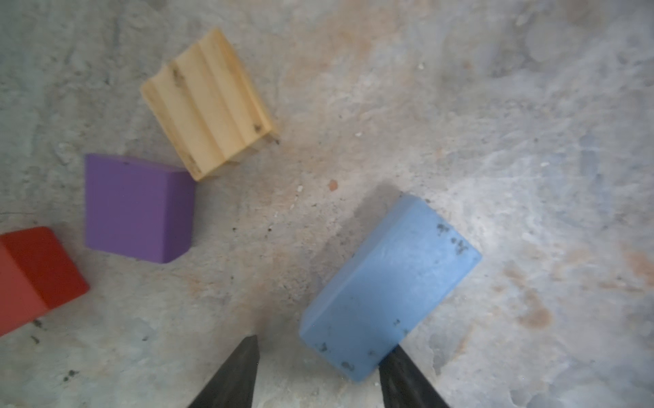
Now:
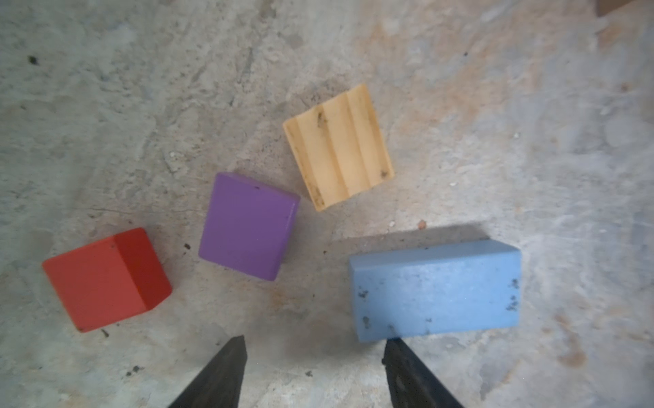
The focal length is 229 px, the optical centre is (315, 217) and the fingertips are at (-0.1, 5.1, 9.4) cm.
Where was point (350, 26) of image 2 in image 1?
out of view
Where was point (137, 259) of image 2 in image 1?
[36, 258]
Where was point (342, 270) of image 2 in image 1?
[256, 246]
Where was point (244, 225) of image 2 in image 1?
[124, 207]
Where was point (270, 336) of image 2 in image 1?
[196, 326]
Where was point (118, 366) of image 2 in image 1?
[54, 371]
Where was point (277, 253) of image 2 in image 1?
[164, 232]
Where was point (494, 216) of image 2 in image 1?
[412, 164]
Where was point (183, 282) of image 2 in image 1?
[98, 278]
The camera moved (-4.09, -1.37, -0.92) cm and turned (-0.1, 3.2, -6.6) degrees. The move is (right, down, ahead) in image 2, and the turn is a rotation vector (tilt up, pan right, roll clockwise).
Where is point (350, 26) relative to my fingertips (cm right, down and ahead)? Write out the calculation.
Match in image 1: out of view, so can't triangulate
Estimated depth ≈ 8.1 cm
Right of the camera ≈ 1.3 cm
Down from the camera ≈ -6.4 cm
From the fingertips = (right, down, depth) − fingertips = (1.3, -6.4, 8.1) − (-0.1, 5.1, 9.4) = (1.4, -11.5, -1.3) cm
If I closed now, would that point be between the fingertips? no
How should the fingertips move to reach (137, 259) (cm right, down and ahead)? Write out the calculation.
Match in image 1: (36, 258)
Lens distortion: small
Corrected for the turn = (36, 258) rotated by (0.1, -3.2, 6.6) degrees = (-1, 225)
Disparity in x = -1 − 137 = -138 px
Pixels from centre = -1 − 315 = -316 px
Depth = (focal length × move right − pixels from centre × move ahead) ÷ disparity = (229 × (-4.09) − (-316) × (-0.92)) ÷ (-138) = (-936.61 − 290.72) ÷ (-138) = -1227.33 ÷ (-138) = 8.9 cm
Right of the camera = (x − centre x) × depth ÷ focal length = (137 − 315) × 8.9 ÷ 229 = -6.9 cm
Down from the camera = (y − centre y) × depth ÷ focal length = (259 − 217) × 8.9 ÷ 229 = 1.6 cm
From the fingertips = (right, down, depth) − fingertips = (-6.9, 1.6, 8.9) − (-0.1, 5.1, 9.4) = (-6.8, -3.5, -0.5) cm
If I closed now, would that point be between the fingertips? no
